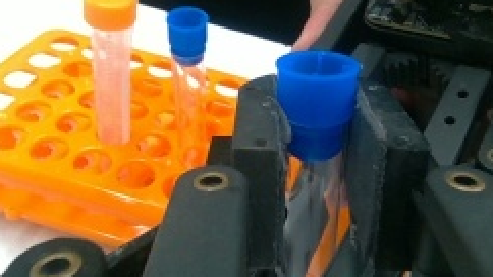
From the camera's angle, does the blue cap at (x=316, y=96) head right if it's pushed at the blue-capped tube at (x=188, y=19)?
=> no
Of the blue-capped tube or the blue cap at (x=316, y=96), which would a left-moving sweep hit last?
=> the blue-capped tube
To get the blue cap at (x=316, y=96) sharp after focusing on the blue-capped tube, would the focus have to move farther out?
=> no
Turn the image upside down: which of the blue-capped tube or the blue cap at (x=316, y=96) would now appear lower?
=> the blue-capped tube
Would the blue-capped tube lead if the blue cap at (x=316, y=96) and the blue-capped tube got reeled in toward the camera together?
=> no
For a person standing where the camera is and facing the same way, which hand, left or right, is nearer to the orange rack at (x=15, y=151)?
=> left
